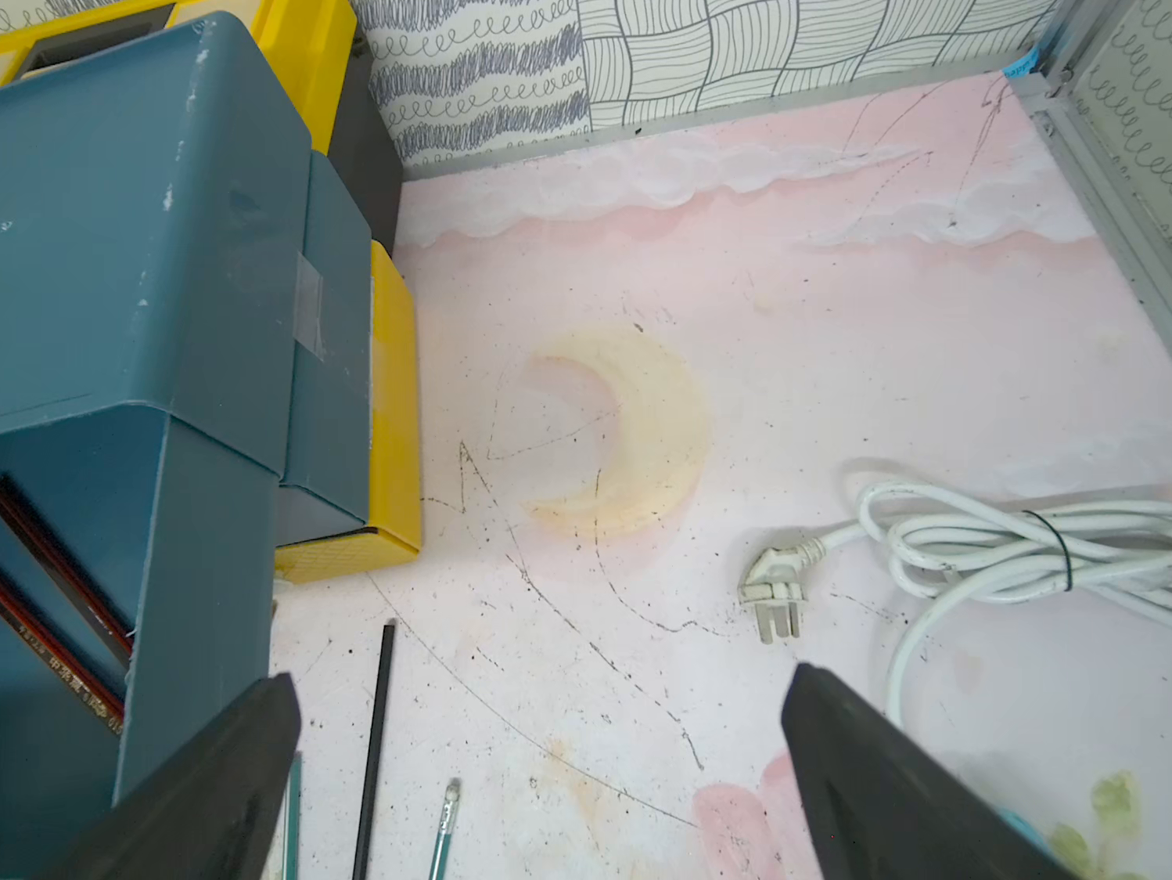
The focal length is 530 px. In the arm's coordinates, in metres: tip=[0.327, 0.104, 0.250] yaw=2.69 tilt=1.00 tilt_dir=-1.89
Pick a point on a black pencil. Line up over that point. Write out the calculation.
Black pencil: at (388, 635)
Going straight down, the gripper lands at: (618, 718)
Offset right in the image: about -0.144 m
Offset up in the image: about 0.042 m
Image right, in the arm's axes = (cos(yaw), sin(yaw)) = (cos(2.69), sin(2.69)) = (-0.900, 0.436)
Image up, in the arm's axes = (-sin(yaw), cos(yaw)) = (-0.436, -0.900)
Move = offset right * image right + offset up * image up = -0.144 * (-0.900, 0.436) + 0.042 * (-0.436, -0.900) = (0.111, -0.101) m
New position = tip + move = (0.327, 0.104) + (0.111, -0.101) = (0.438, 0.003) m
Distance to move = sqrt(0.111^2 + (-0.101)^2) = 0.150 m
Lined up before the move (within 0.02 m)? 0.150 >= 0.02, so no
